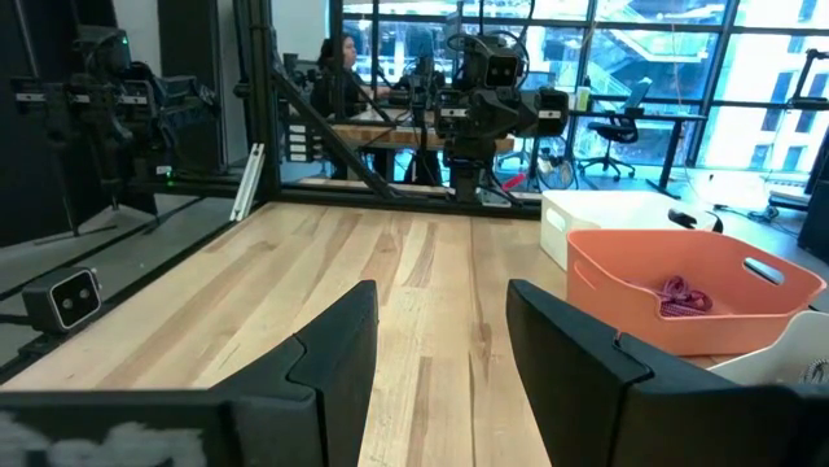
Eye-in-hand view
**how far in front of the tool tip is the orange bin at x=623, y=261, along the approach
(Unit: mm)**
348 mm

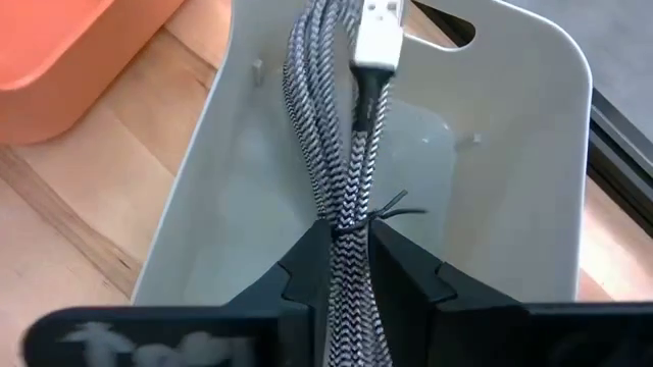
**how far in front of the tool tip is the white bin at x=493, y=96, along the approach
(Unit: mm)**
67 mm

